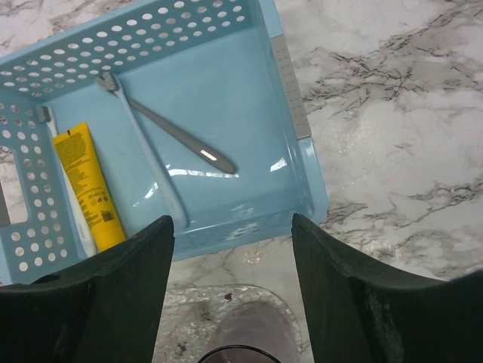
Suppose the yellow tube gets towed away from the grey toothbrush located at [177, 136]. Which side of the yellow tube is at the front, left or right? Left.
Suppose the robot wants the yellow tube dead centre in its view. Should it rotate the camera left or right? Left.
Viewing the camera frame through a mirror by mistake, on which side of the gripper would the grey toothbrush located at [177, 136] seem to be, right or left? Right.
